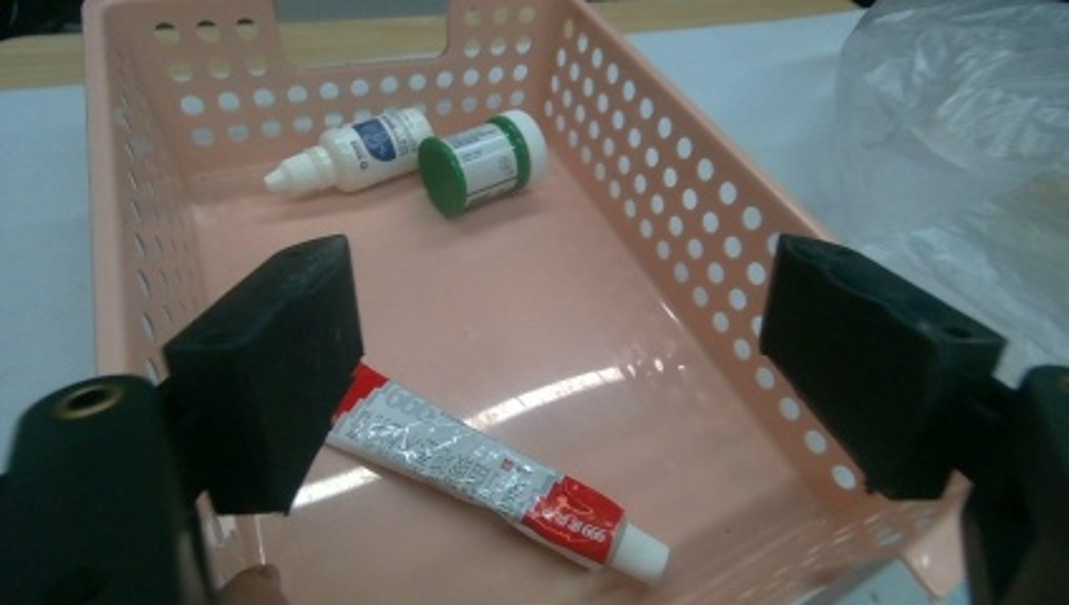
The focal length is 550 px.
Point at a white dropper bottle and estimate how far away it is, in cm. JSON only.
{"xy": [366, 152], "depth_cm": 26.1}
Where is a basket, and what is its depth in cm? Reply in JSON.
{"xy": [563, 308], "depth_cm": 25.3}
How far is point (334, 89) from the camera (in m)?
0.27
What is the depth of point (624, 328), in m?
0.25
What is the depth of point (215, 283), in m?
0.23
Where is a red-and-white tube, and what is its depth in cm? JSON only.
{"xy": [392, 429], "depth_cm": 19.6}
